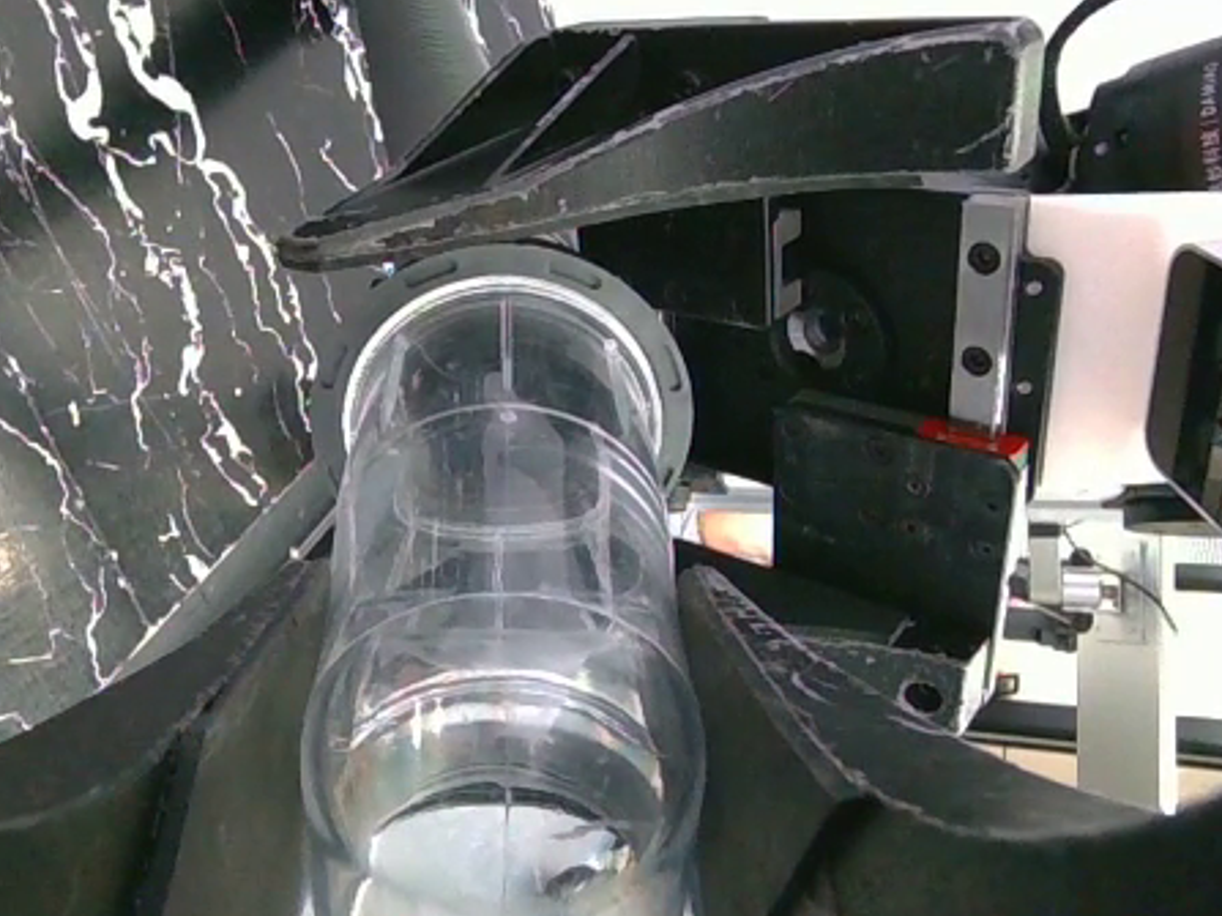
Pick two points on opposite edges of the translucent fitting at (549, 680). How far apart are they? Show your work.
True size ≈ 4.0 cm
Endpoints: (318, 680), (687, 680)
Size in the image = 687 - 318 = 369 px
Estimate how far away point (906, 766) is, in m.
0.079
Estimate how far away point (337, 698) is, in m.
0.113
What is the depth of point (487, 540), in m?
0.126
